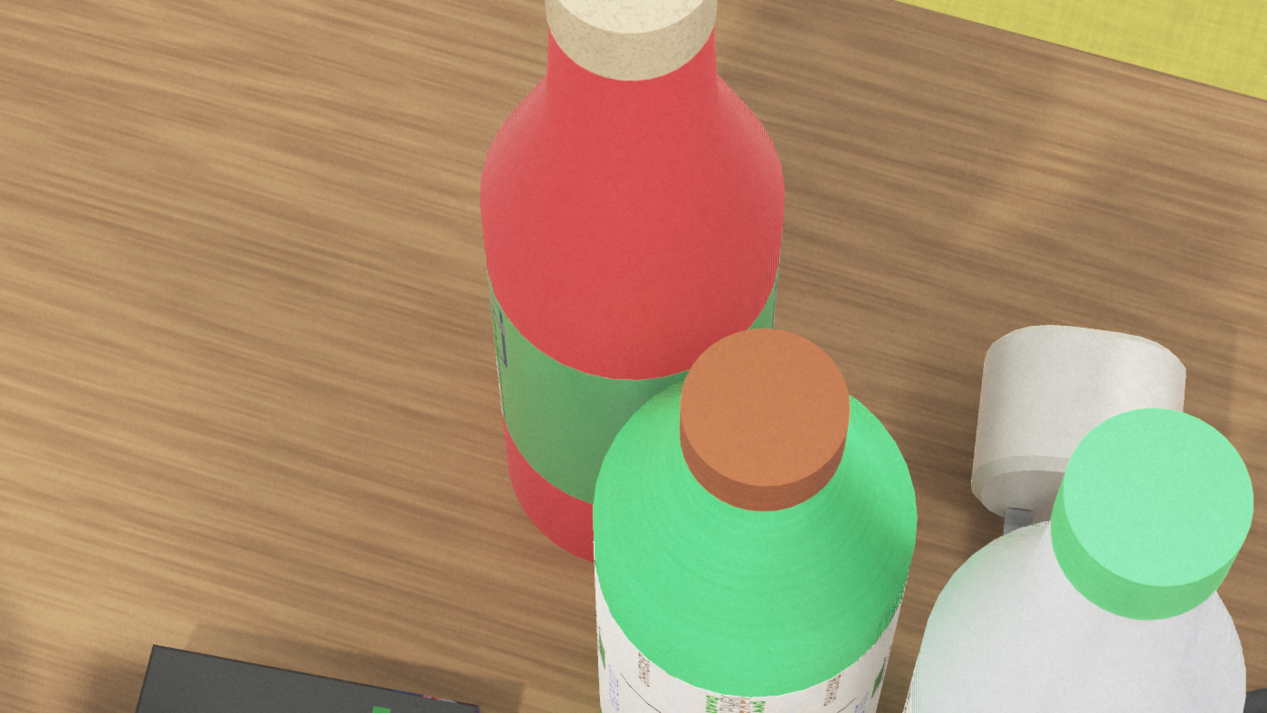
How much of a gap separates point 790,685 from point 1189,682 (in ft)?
0.293

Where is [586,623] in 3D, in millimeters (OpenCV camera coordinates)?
(-11, 62, 740)

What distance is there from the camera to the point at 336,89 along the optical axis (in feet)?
2.604

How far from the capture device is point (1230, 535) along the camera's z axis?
503 mm

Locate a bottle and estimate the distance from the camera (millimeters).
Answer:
(619, 239), 598 millimeters

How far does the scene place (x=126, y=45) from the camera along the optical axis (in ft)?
2.620

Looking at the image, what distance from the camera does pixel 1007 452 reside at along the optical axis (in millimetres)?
716

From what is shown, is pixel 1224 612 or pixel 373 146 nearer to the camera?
pixel 1224 612

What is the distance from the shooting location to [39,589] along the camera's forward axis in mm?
743

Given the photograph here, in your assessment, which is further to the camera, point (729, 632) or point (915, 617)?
point (915, 617)

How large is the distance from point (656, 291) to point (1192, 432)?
0.437ft

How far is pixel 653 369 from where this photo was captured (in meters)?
0.635

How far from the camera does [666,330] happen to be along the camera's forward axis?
61.8cm

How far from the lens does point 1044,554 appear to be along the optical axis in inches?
20.88

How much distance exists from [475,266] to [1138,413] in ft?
0.955

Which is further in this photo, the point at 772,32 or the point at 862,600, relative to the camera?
the point at 772,32

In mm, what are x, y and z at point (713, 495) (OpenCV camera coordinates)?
(14, 25, 572)

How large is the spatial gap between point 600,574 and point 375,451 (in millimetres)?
148
